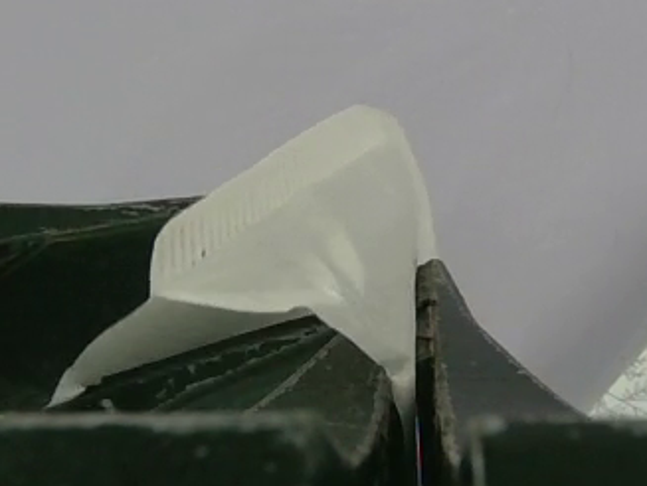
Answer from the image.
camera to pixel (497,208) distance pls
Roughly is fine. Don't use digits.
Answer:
Sixty-three centimetres
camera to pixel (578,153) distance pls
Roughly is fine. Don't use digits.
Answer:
Sixty-three centimetres
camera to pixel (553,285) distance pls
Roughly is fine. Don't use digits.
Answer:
Sixty-six centimetres
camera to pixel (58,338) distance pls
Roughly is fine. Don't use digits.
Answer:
Sixteen centimetres
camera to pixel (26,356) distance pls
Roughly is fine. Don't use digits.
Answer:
Sixteen centimetres
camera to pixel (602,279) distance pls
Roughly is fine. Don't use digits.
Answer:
Sixty-seven centimetres
